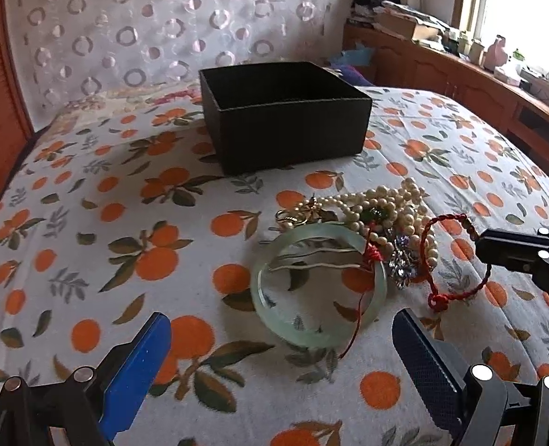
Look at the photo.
distance camera to point column 202, row 322:
5.5 in
the black open box near column 283, row 115 / the wooden sideboard near column 470, row 89 distance:
56.9 in
distance from camera to the wooden sideboard near column 470, row 89:
42.7 in
measured depth of the black open box near column 283, row 115:
7.9 in
point column 449, row 371 depth (from camera):
2.5 in
depth to the orange-print cloth near column 143, row 252:
6.7 in
viewer distance to point column 126, row 322:
5.3 in
